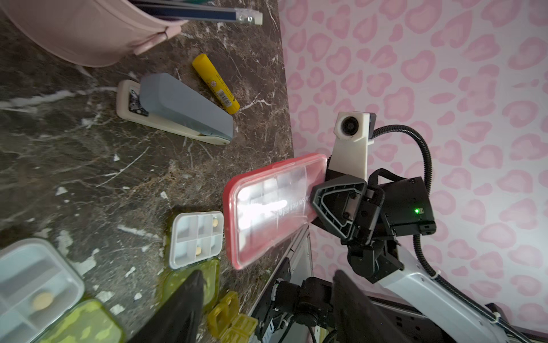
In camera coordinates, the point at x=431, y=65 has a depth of 50 centimeters.
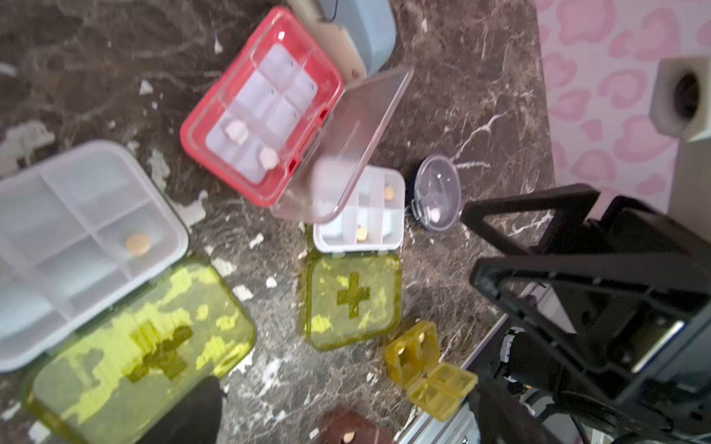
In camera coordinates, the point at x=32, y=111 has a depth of 13 centimeters.
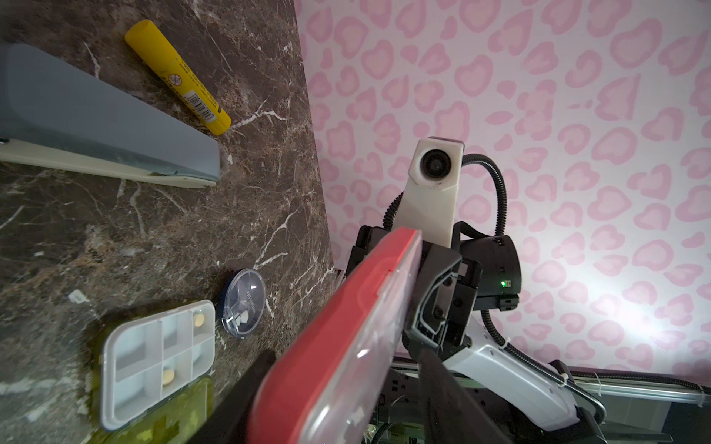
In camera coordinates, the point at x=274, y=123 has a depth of 41 centimeters.
